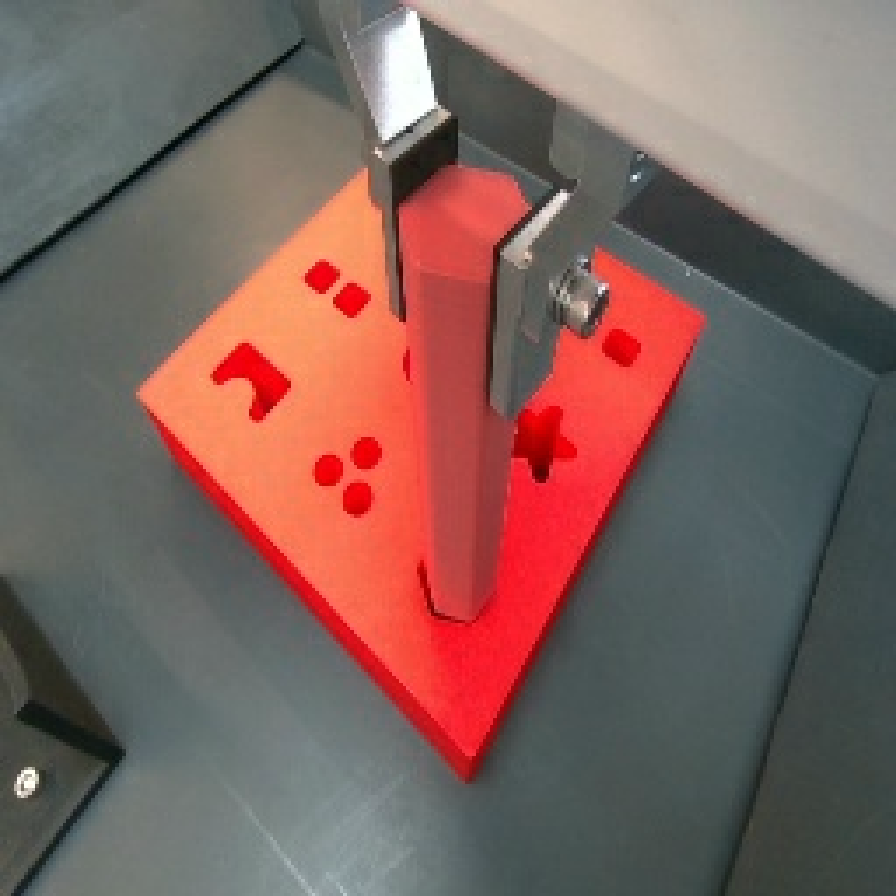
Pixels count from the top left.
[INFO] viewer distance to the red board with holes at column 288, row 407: 29 cm
